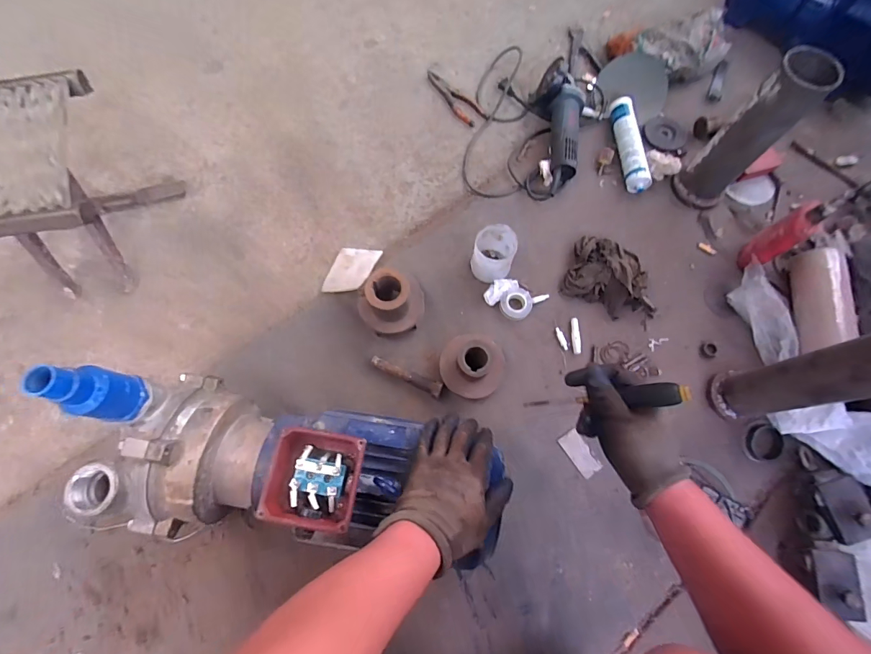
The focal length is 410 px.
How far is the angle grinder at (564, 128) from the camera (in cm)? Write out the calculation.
Opposite edges: (551, 63), (570, 180)
Physical size across the view ≈ 26.0 cm
Size in pixels = √((570 − 551)² + (180 − 63)²) = 119 px
Distance from the camera = focal length × physical size / size in pixels = 410 × 26.0 / 119 = 89.6 cm
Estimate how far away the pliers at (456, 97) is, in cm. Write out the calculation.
Opposite edges: (427, 73), (474, 122)
Physical size across the view ≈ 16.1 cm
Size in pixels = √((474 − 427)² + (122 − 73)²) = 68 px
Distance from the camera = focal length × physical size / size in pixels = 410 × 16.1 / 68 = 97.1 cm
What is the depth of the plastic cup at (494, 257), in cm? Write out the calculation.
Opposite edges: (491, 224), (491, 283)
Physical size across the view ≈ 11.1 cm
Size in pixels = 283 − 224 = 59 px
Distance from the camera = focal length × physical size / size in pixels = 410 × 11.1 / 59 = 77.1 cm
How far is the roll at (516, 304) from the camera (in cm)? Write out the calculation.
Opposite edges: (499, 304), (533, 303)
Physical size across the view ≈ 6.4 cm
Size in pixels = √((533 − 499)² + (304 − 303)²) = 34 px
Distance from the camera = focal length × physical size / size in pixels = 410 × 6.4 / 34 = 77.2 cm
